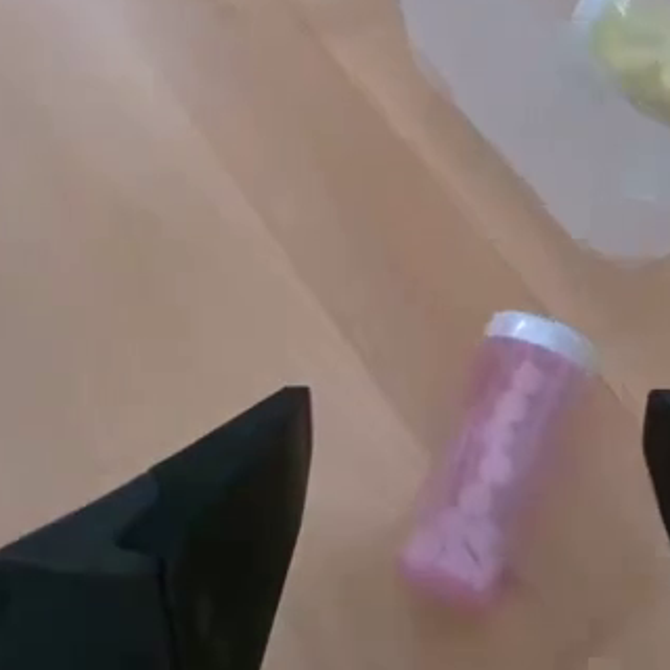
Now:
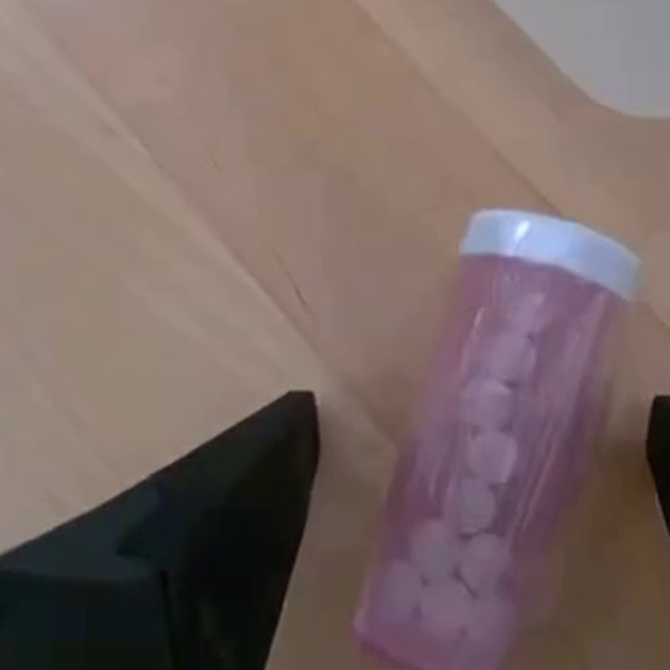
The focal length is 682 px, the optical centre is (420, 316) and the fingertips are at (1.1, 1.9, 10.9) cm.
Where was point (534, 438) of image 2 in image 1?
[524, 460]
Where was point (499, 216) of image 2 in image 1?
[510, 314]
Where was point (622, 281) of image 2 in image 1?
[583, 359]
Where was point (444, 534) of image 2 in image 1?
[458, 516]
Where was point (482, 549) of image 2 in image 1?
[482, 527]
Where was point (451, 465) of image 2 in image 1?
[466, 475]
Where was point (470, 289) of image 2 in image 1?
[487, 359]
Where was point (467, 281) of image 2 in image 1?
[487, 354]
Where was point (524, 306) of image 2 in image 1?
[521, 373]
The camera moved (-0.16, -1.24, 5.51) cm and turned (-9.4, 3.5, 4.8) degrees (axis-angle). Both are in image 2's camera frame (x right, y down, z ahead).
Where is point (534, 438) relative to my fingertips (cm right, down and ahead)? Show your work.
Same point in image 1: (524, 460)
Lens distortion: small
Without the rotation = (524, 460) rotated by (9.4, -3.5, -4.8) degrees = (487, 338)
Parallax in y = 338 - 438 = -100 px
Pixels from centre = 338 - 316 = 22 px
Depth = (focal length × move down - pixels from centre × move ahead) / parallax = (682 × (-1.24) - 22 × 5.51) / (-100) = (-845.68 - 121.22) / (-100) = -966.9 / (-100) = 9.7 cm
Right of the camera = (x - centre x) × depth / focal length = (534 - 420) × 9.7 / 682 = 1.6 cm
Down from the camera = (y - centre y) × depth / focal length = (438 - 316) × 9.7 / 682 = 1.7 cm
From the fingertips = (right, down, depth) - fingertips = (1.6, 1.7, 9.7) - (1.1, 1.9, 10.9) = (0.5, -0.2, -1.2) cm
Between the fingers? yes
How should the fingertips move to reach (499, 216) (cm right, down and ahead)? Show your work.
Same point in image 1: (510, 314)
Lens distortion: small
Without the rotation = (510, 314) rotated by (9.4, -3.5, -4.8) degrees = (464, 196)
Parallax in x = 464 - 499 = -35 px
Pixels from centre = 464 - 420 = 44 px
Depth = (focal length × move right - pixels from centre × move ahead) / parallax = (682 × (-0.16) - 44 × 5.51) / (-35) = (-109.12 - 242.44) / (-35) = -351.56 / (-35) = 10.0 cm
Right of the camera = (x - centre x) × depth / focal length = (499 - 420) × 10.0 / 682 = 1.2 cm
Down from the camera = (y - centre y) × depth / focal length = (216 - 316) × 10.0 / 682 = -1.5 cm
From the fingertips = (right, down, depth) - fingertips = (1.2, -1.5, 10.0) - (1.1, 1.9, 10.9) = (0.1, -3.4, -0.9) cm
Between the fingers? no
